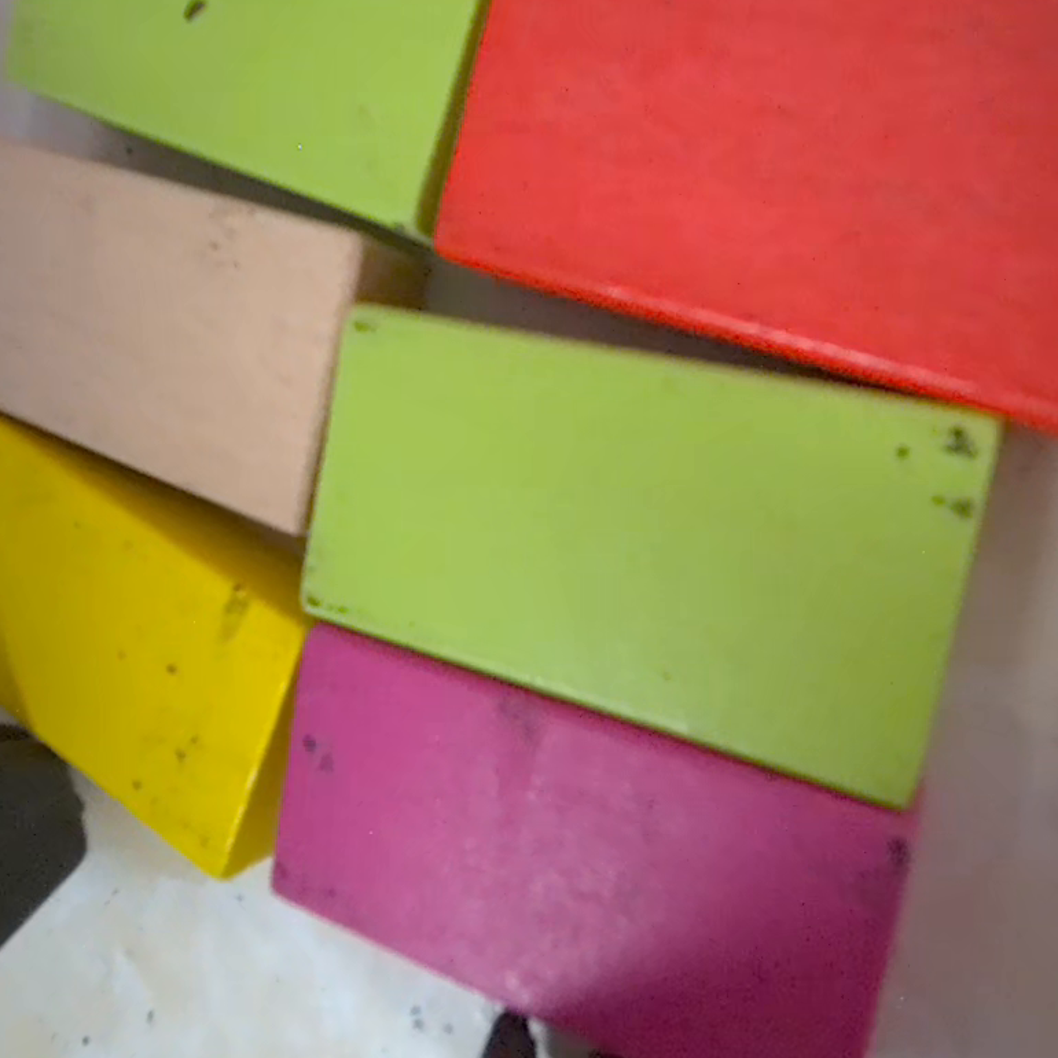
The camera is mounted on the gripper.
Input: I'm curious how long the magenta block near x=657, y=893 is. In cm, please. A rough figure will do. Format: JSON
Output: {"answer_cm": 6}
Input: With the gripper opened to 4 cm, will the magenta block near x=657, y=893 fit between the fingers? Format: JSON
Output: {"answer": true}
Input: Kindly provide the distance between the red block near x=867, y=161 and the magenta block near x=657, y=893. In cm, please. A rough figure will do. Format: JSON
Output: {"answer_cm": 6}
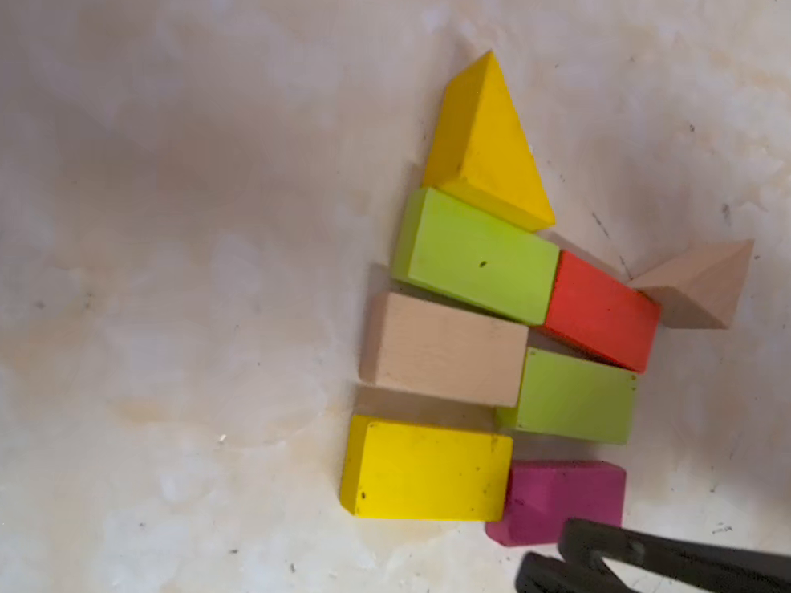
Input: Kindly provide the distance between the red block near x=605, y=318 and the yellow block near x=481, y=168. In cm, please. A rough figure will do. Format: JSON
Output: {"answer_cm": 8}
